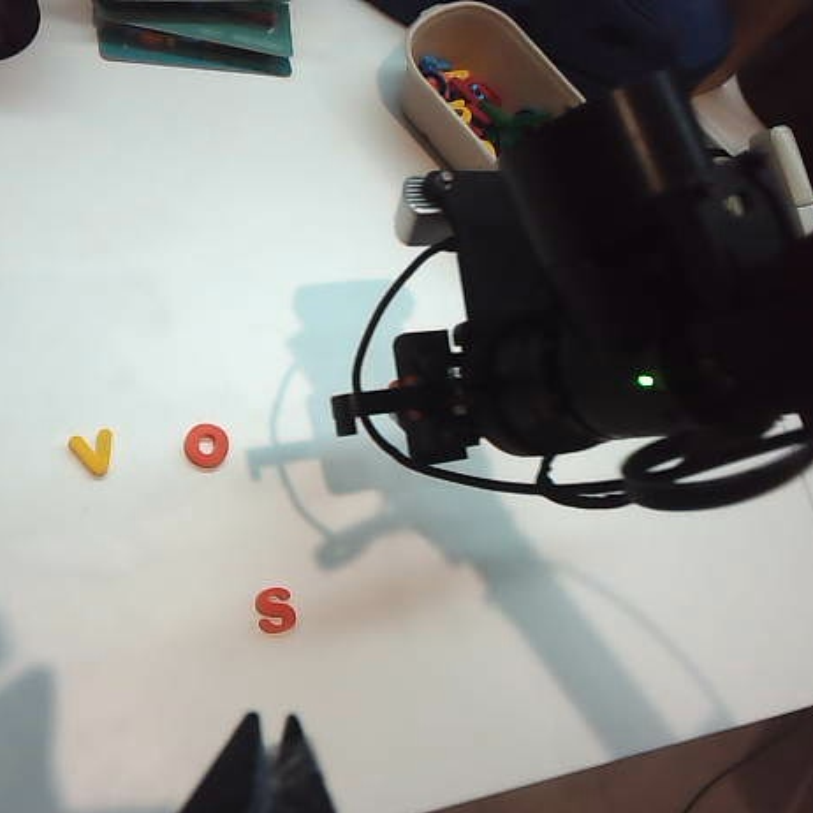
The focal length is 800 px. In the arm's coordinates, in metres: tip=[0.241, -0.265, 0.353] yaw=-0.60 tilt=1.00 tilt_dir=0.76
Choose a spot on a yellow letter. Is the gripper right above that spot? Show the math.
Yellow letter: pixel (94, 453)
Where the gripper would land: (95, 793)
Offset right in the picture ≈ -0.027 m
Offset up in the picture ≈ 0.161 m
Picture right, in the arm's axes = (cos(yaw), sin(yaw)) = (cos(-0.60), sin(-0.60)) = (0.825, -0.565)
Picture up, in the arm's axes = (-sin(yaw), cos(yaw)) = (0.565, 0.825)
Move = offset right × picture right + offset up × picture up = -0.027 × (0.825, -0.565) + 0.161 × (0.565, 0.825) = (0.069, 0.148) m
Target = tip + move = (0.241, -0.265) + (0.069, 0.148) = (0.310, -0.117) m
Distance to move = √(0.069² + 0.148²) = 0.163 m
Lined up (within 0.02 m)? 0.163 ≥ 0.02, so no
